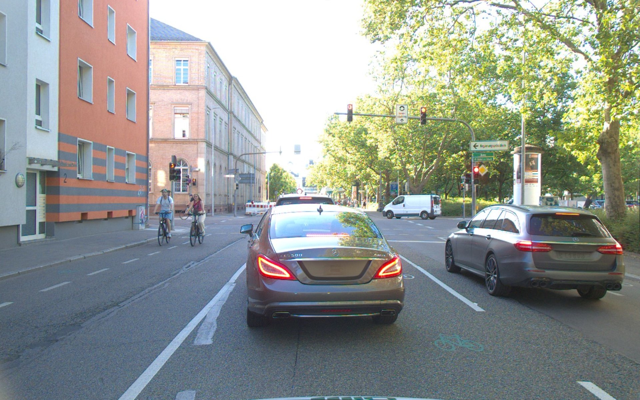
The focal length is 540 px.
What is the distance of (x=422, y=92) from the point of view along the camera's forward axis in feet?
167

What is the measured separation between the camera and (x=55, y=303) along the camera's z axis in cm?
822

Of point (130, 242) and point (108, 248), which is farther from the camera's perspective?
point (130, 242)

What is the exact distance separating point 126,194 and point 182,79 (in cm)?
2221

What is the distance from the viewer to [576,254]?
25.8 ft

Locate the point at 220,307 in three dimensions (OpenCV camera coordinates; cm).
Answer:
(-150, 151, 769)

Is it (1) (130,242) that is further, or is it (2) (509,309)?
(1) (130,242)

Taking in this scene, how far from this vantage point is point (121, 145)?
23450mm

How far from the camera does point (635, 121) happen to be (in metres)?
21.8

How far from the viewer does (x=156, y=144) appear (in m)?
44.1

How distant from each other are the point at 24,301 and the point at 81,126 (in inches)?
492

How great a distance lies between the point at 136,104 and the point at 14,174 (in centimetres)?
1102

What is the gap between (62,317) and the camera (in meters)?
7.25

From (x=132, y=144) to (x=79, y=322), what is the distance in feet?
63.1

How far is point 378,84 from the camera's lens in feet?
157

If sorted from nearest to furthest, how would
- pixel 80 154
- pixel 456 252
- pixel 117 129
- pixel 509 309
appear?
pixel 509 309 < pixel 456 252 < pixel 80 154 < pixel 117 129

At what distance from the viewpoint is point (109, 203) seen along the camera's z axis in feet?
72.4

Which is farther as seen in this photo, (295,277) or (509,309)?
(509,309)

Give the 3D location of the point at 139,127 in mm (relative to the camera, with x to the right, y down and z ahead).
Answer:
(-8962, -3201, 26031)

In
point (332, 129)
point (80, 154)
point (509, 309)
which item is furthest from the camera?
point (332, 129)

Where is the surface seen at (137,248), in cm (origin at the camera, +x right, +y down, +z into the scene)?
(-620, 162, 1775)

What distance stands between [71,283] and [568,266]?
339 inches

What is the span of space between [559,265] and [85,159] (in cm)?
1789
